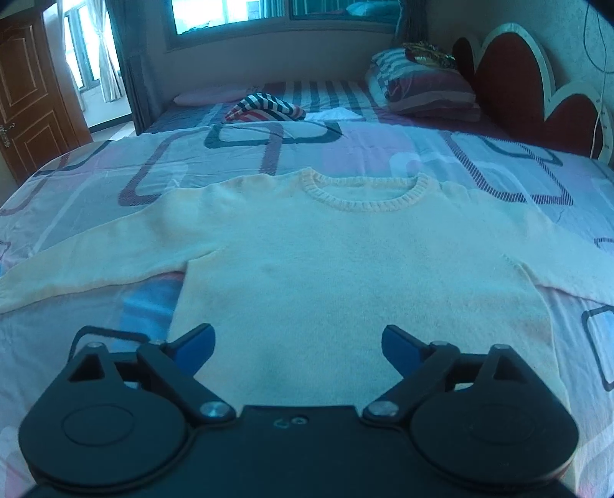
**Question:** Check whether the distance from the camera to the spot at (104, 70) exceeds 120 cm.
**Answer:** Yes

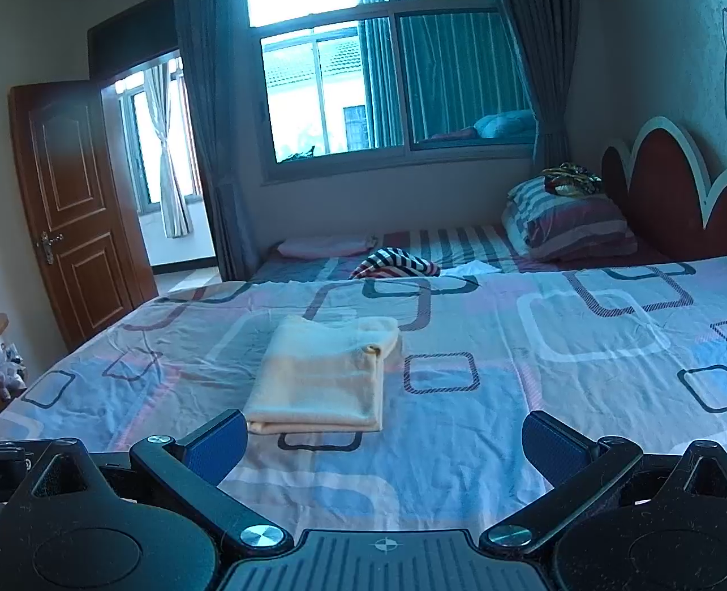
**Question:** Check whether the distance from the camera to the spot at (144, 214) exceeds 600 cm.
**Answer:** No

